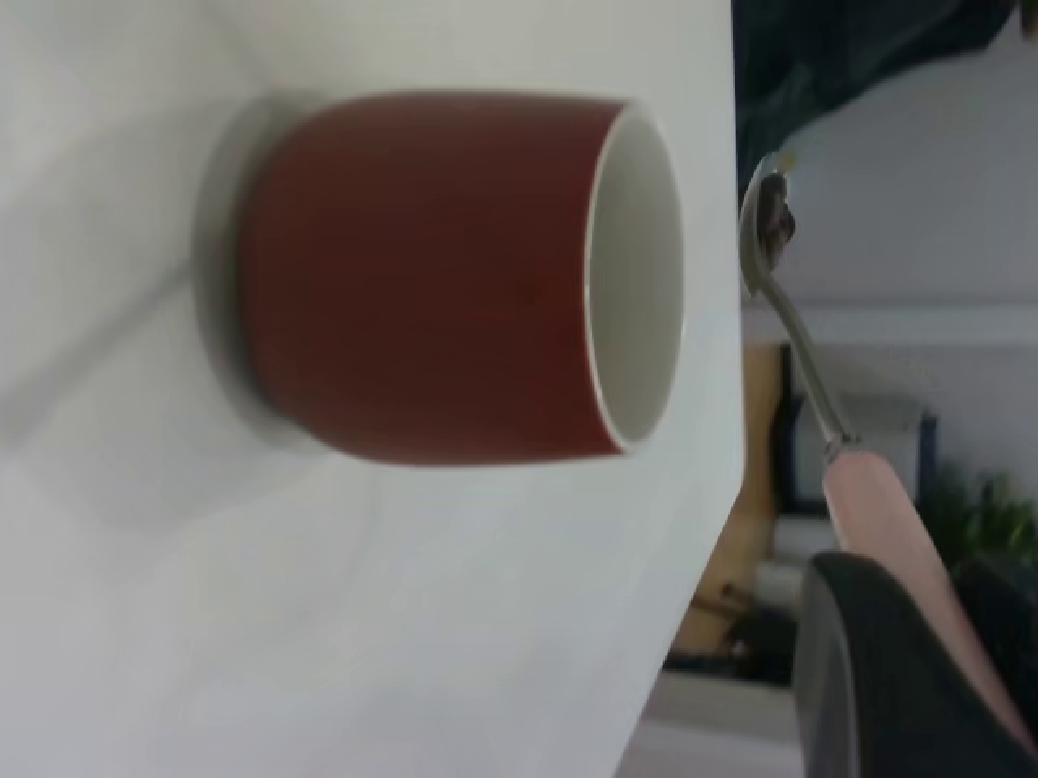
[INFO] width of the red cup in scene: 11.3cm
